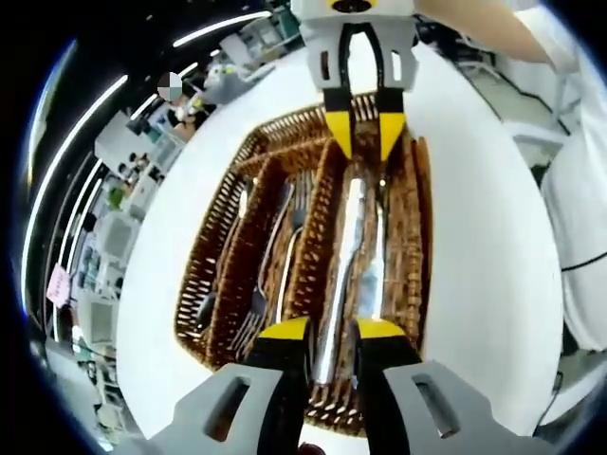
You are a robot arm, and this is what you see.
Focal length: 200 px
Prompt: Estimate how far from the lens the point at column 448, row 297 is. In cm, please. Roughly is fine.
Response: Approximately 13 centimeters.

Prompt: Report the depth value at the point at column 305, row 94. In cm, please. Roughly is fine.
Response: Approximately 41 centimeters.

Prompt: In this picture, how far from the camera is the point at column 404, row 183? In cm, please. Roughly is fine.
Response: Approximately 19 centimeters.

